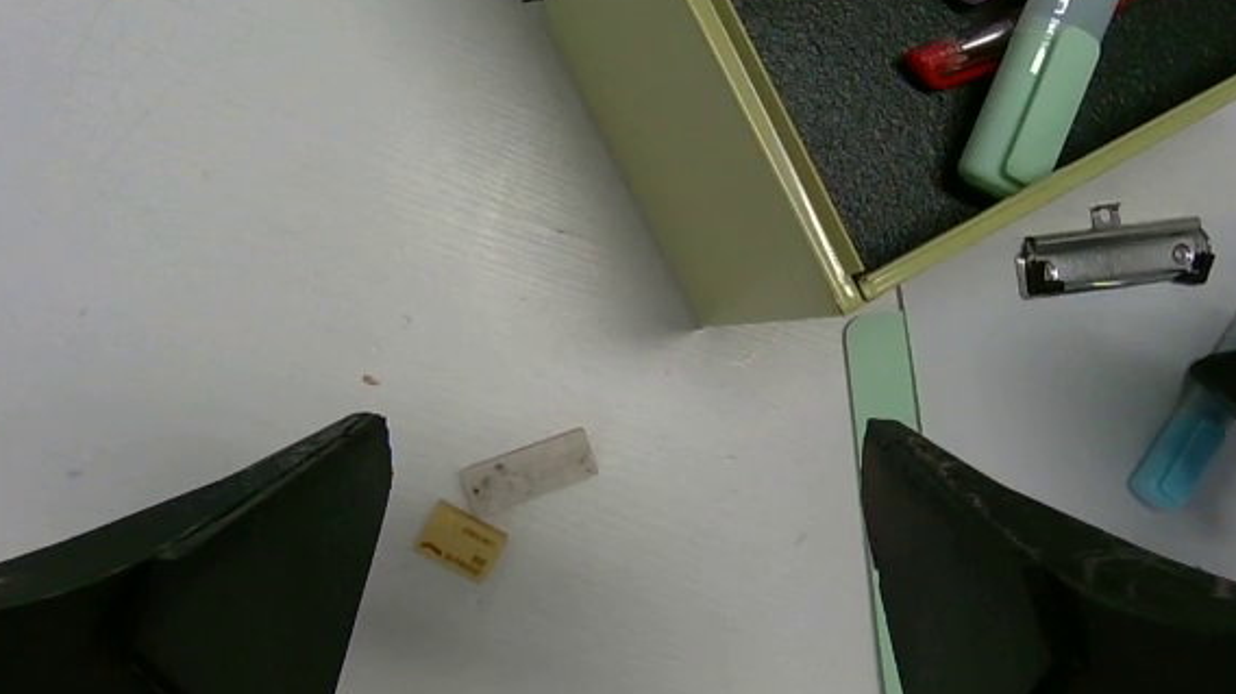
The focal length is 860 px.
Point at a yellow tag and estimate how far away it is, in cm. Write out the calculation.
Location: (466, 544)
Endpoints: (428, 525), (498, 560)
Size in pixels = √((498 - 428)² + (560 - 525)²) = 78 px
Actual size ≈ 3.2 cm
Distance from the camera = focal length · actual size / size in pixels = 860 · 3.2 / 78 = 35.3 cm
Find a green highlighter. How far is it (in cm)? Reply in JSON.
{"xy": [1028, 114], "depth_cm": 21.7}
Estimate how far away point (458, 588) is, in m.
0.360
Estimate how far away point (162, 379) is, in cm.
34.4
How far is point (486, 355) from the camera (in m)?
0.362
